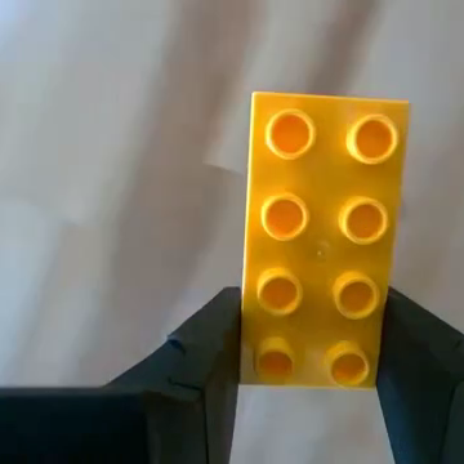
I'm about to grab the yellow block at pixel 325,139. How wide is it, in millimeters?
I'd put it at 31 millimeters.
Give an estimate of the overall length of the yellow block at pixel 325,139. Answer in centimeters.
around 6.1 centimeters
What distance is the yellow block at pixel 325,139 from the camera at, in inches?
Around 3.3 inches.
